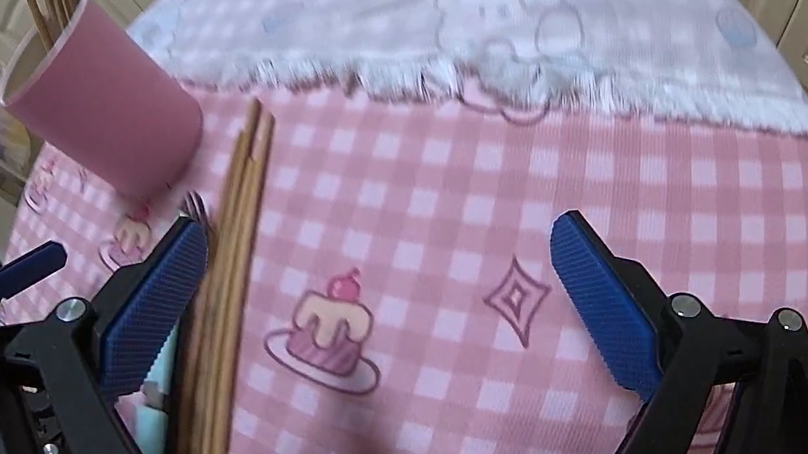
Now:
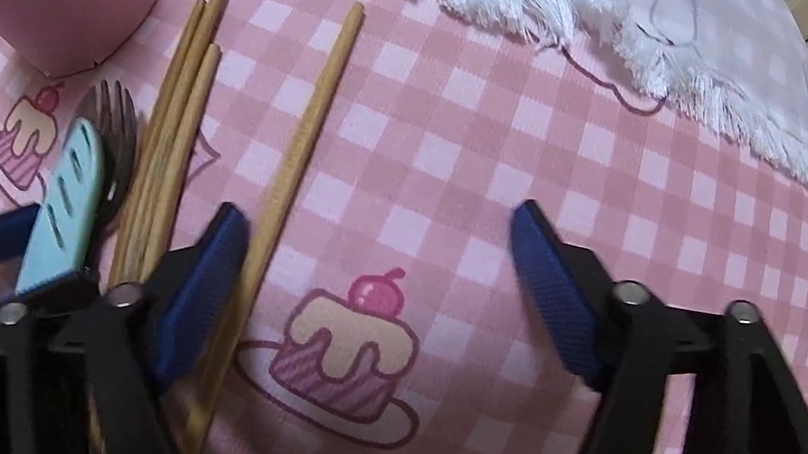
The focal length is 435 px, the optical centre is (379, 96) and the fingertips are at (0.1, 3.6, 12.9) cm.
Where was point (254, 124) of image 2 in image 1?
[265, 199]
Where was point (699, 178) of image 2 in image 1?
[593, 156]
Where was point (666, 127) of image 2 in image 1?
[553, 127]
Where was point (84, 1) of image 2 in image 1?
[150, 148]
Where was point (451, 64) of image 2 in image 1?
[377, 131]
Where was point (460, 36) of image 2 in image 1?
[382, 111]
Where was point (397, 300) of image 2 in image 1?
[356, 289]
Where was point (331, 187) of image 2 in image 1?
[312, 227]
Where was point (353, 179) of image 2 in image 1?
[324, 219]
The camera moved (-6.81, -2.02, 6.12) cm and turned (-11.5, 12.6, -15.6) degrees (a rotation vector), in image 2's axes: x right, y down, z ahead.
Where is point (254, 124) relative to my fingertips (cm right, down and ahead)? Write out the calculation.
Same point in image 1: (265, 199)
Lens distortion: small
Corrected for the turn = (265, 199) rotated by (11.5, -12.6, 15.6) degrees = (145, 66)
Parallax in x = 145 - 254 = -109 px
Pixels from centre = 145 - 379 = -234 px
Depth = (focal length * move right - pixels from centre * move ahead) / parallax = (435 * (-6.81) - (-234) * 6.12) / (-109) = (-2962.35 - (-1432.08)) / (-109) = -1530.27 / (-109) = 14.0 cm
Right of the camera ≈ -4.2 cm
Down from the camera ≈ 0.9 cm
From the fingertips = (right, down, depth) - fingertips = (-4.2, 0.9, 14.0) - (0.1, 3.6, 12.9) = (-4.3, -2.7, 1.1) cm
Between the fingers? no
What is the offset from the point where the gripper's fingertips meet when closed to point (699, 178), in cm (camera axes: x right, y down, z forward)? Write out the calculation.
Same point in image 1: (593, 156)
Lens distortion: too large to triangulate
Depth by eye ≈ 12.2 cm
Right of the camera ≈ 11.4 cm
Down from the camera ≈ 2.9 cm
From the fingertips = (right, down, depth) - fingertips = (11.4, 2.9, 12.2) - (0.1, 3.6, 12.9) = (11.3, -0.7, -0.7) cm
Between the fingers? no
